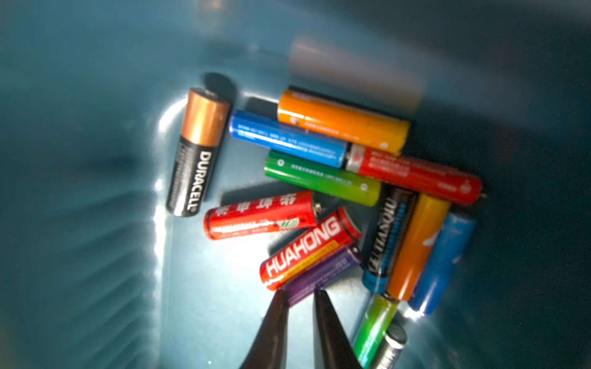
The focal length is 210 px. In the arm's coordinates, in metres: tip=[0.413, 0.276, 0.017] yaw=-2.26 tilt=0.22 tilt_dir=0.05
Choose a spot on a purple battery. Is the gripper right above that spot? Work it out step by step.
Purple battery: at (323, 271)
Going straight down, the gripper lands at: (298, 291)
Gap right in the picture ≈ 0.012 m
Gap up in the picture ≈ 0.020 m
Picture right, in the arm's axes = (cos(yaw), sin(yaw)) = (cos(-2.26), sin(-2.26)) = (-0.636, -0.772)
Picture up, in the arm's axes = (-sin(yaw), cos(yaw)) = (0.772, -0.636)
Move = gap right × picture right + gap up × picture up = 0.012 × (-0.636, -0.772) + 0.020 × (0.772, -0.636) = (0.008, -0.022) m
New position = tip + move = (0.413, 0.276) + (0.008, -0.022) = (0.421, 0.254) m
Length of the move = √(0.008² + (-0.022)²) = 0.023 m
Lined up (within 0.02 m)? 0.023 ≥ 0.02, so no
